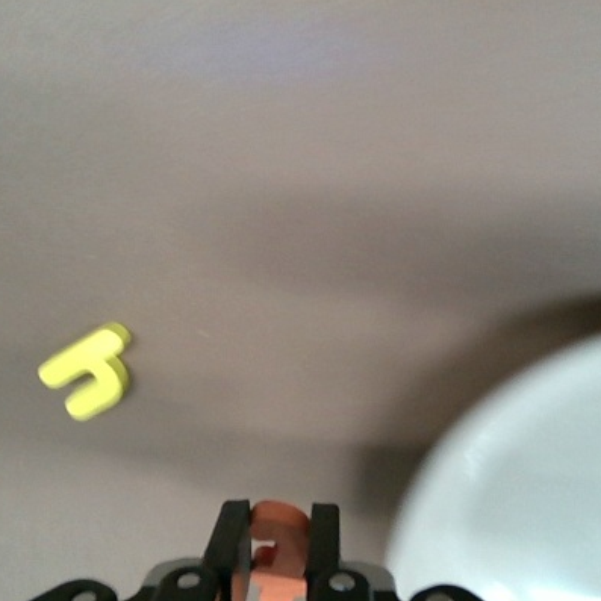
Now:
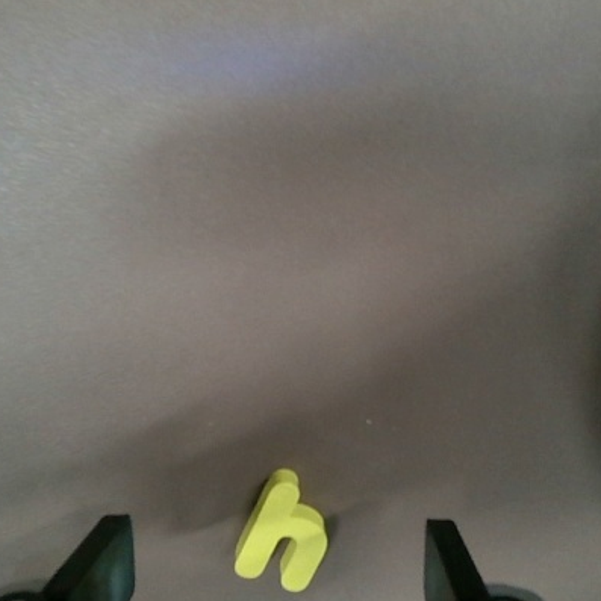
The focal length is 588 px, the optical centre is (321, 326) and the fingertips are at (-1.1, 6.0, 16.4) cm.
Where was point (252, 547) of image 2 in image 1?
[60, 363]
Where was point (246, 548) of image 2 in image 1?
[55, 361]
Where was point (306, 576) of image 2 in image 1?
[88, 409]
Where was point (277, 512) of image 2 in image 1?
[94, 350]
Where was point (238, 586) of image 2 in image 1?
[34, 385]
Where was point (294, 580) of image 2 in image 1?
[78, 408]
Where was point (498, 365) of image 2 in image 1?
[320, 355]
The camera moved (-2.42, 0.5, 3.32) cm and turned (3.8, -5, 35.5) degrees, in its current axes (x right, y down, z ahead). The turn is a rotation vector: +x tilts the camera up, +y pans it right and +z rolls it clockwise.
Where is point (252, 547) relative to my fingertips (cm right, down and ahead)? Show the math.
Match in image 1: (60, 363)
Lens distortion: small
With the camera's turn undone = (60, 363) rotated by (-3.8, 5, -35.5) degrees = (193, 526)
Parallax in x = 193 - 252 = -59 px
Pixels from centre = 193 - 321 = -128 px
Depth = (focal length · move right - pixels from centre · move ahead) / parallax = (588 · (-2.42) - (-128) · 3.32) / (-59) = (-1422.96 - (-424.96)) / (-59) = -998 / (-59) = 16.9 cm
Right of the camera = (x - centre x) · depth / focal length = (252 - 321) · 16.9 / 588 = -2.0 cm
Down from the camera = (y - centre y) · depth / focal length = (547 - 326) · 16.9 / 588 = 6.4 cm
Offset = (right, down, depth) - fingertips = (-2.0, 6.4, 16.9) - (-1.1, 6.0, 16.4) = (-0.9, 0.4, 0.5) cm
Is that point where the fingertips would close? yes
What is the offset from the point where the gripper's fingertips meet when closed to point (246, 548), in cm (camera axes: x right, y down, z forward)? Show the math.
Match in image 1: (55, 361)
Lens distortion: small
With the camera's turn undone = (55, 361) rotated by (-3.8, 5, -35.5) degrees = (187, 527)
Parallax in x = 187 - 246 = -59 px
Pixels from centre = 187 - 321 = -134 px
Depth = (focal length · move right - pixels from centre · move ahead) / parallax = (588 · (-2.42) - (-134) · 3.32) / (-59) = (-1422.96 - (-444.88)) / (-59) = -978.08 / (-59) = 16.6 cm
Right of the camera = (x - centre x) · depth / focal length = (246 - 321) · 16.6 / 588 = -2.1 cm
Down from the camera = (y - centre y) · depth / focal length = (548 - 326) · 16.6 / 588 = 6.3 cm
Offset = (right, down, depth) - fingertips = (-2.1, 6.3, 16.6) - (-1.1, 6.0, 16.4) = (-1.0, 0.3, 0.2) cm
Is that point where the fingertips would close? yes
